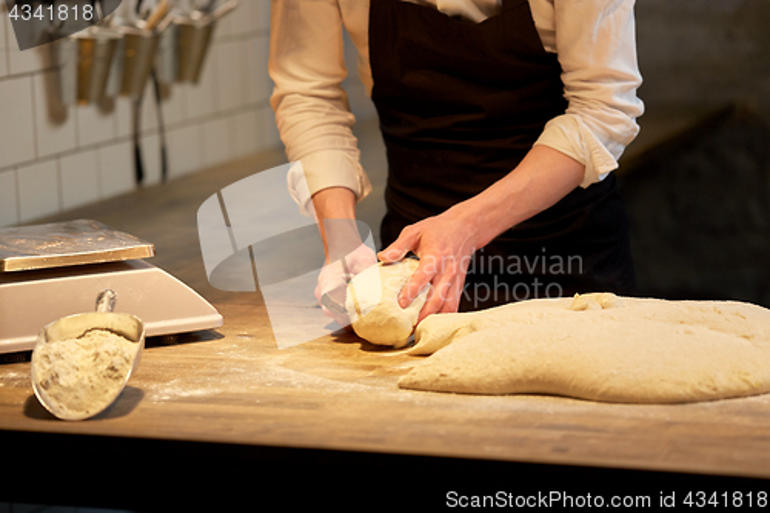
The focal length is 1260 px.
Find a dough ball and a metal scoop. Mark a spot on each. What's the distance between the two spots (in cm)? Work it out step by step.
Dough ball: pixel (384, 304), depth ~ 160.8 cm
Metal scoop: pixel (79, 331), depth ~ 146.5 cm
Gap across the image ~ 35.4 cm
Depth gap = 160.8 - 146.5 = 14.3 cm
Straight-line distance = sqrt(gap across the image**2 + depth gap**2) = sqrt(35.4**2 + 14.3**2) = 38.2 cm
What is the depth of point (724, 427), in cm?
131.4
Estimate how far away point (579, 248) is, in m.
1.99
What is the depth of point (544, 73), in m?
1.88
